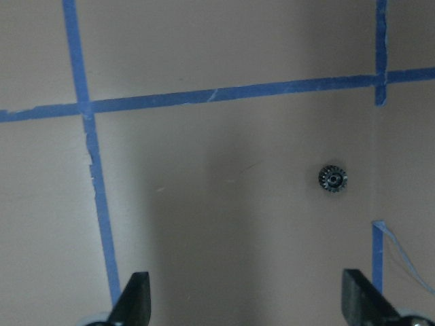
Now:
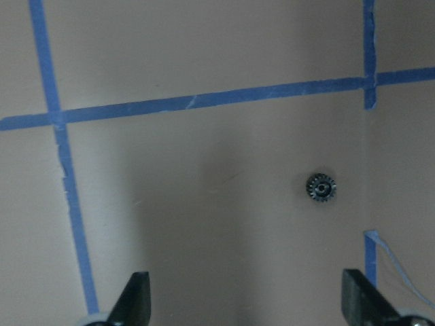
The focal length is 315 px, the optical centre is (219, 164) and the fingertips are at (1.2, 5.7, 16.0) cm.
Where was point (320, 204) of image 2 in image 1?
[332, 194]
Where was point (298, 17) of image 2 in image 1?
[314, 17]
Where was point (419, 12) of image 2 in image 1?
[428, 15]
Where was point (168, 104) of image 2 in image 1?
[190, 97]
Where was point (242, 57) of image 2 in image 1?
[261, 54]
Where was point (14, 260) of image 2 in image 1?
[43, 242]
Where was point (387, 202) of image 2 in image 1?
[395, 194]
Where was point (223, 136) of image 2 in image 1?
[241, 128]
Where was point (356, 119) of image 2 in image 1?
[367, 114]
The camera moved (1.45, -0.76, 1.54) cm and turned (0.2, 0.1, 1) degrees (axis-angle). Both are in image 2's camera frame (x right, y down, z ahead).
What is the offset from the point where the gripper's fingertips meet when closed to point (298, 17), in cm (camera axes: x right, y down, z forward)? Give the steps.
Same point in image 1: (314, 17)
Lens distortion: small
Without the rotation = (314, 17) rotated by (-0.2, -0.1, -1) degrees = (311, 17)
Shift in x = 311 - 298 = 13 px
Pixels from centre = 311 - 219 = 92 px
Depth = (focal length * move right - pixels from centre * move ahead) / shift = (315 * 1.45 - 92 * 1.54) / 13 = (456.75 - 141.68) / 13 = 315.07 / 13 = 24.2 cm
Right of the camera = (x - centre x) * depth / focal length = (298 - 219) * 24.2 / 315 = 6.1 cm
Down from the camera = (y - centre y) * depth / focal length = (17 - 164) * 24.2 / 315 = -11.3 cm
Offset = (right, down, depth) - fingertips = (6.1, -11.3, 24.2) - (1.2, 5.7, 16.0) = (4.9, -17.0, 8.2) cm
Between the fingers? no
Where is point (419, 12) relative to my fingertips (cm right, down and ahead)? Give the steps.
Same point in image 1: (428, 15)
Lens distortion: small
Without the rotation = (428, 15) rotated by (-0.2, -0.1, -1) degrees = (424, 13)
Shift in x = 424 - 419 = 5 px, too small to triangulate
Estimated depth ~ 23.9 cm
Right of the camera = (x - centre x) * depth / focal length = (419 - 219) * 23.9 / 315 = 15.2 cm
Down from the camera = (y - centre y) * depth / focal length = (12 - 164) * 23.9 / 315 = -11.5 cm
Offset = (right, down, depth) - fingertips = (15.2, -11.5, 23.9) - (1.2, 5.7, 16.0) = (14.0, -17.2, 7.9) cm
Between the fingers? no
